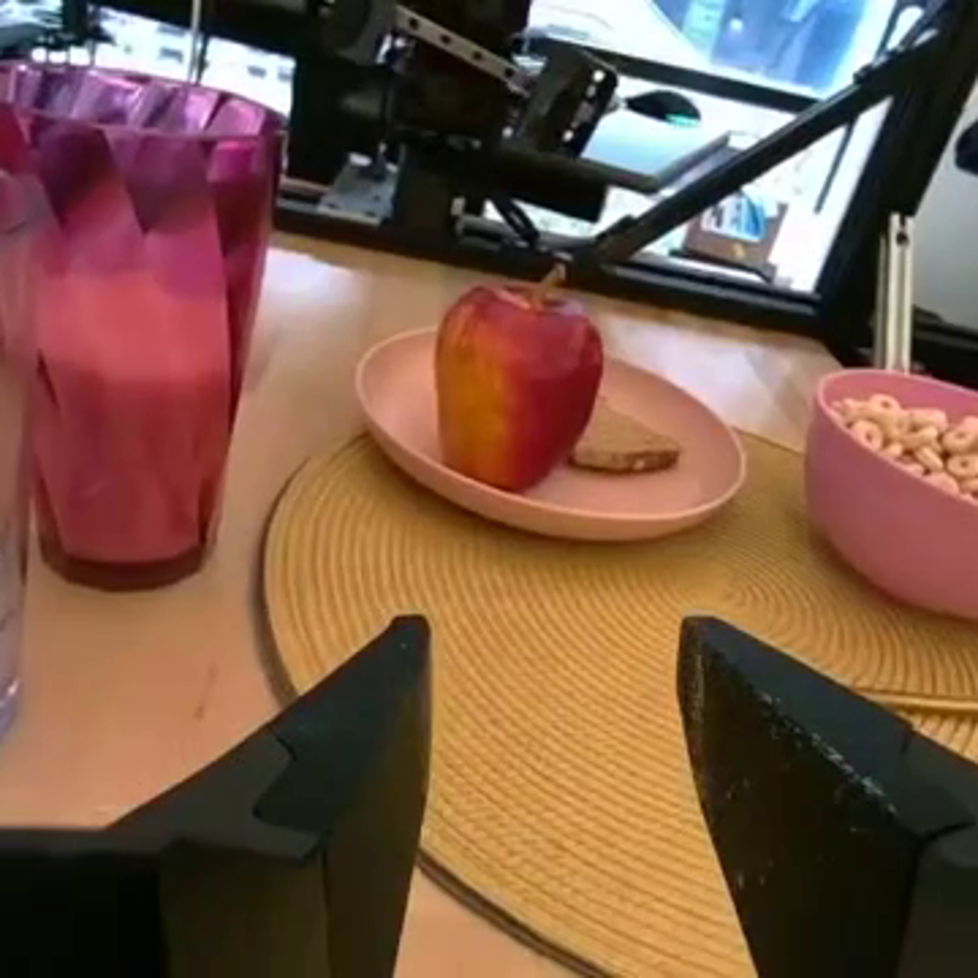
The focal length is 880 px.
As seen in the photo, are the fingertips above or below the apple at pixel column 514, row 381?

below

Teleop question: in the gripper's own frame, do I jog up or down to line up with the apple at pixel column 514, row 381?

down

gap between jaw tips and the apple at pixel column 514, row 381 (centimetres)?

26.9cm

